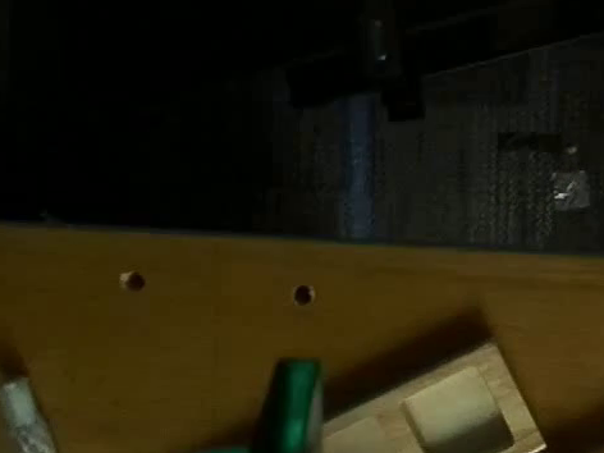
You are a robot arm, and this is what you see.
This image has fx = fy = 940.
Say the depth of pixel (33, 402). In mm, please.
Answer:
461
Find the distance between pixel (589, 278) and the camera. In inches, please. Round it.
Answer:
16
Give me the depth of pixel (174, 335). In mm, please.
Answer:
453
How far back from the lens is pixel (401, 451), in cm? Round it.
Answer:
42
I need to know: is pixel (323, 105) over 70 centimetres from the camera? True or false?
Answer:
True
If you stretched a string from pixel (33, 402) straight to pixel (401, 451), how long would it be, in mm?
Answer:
178
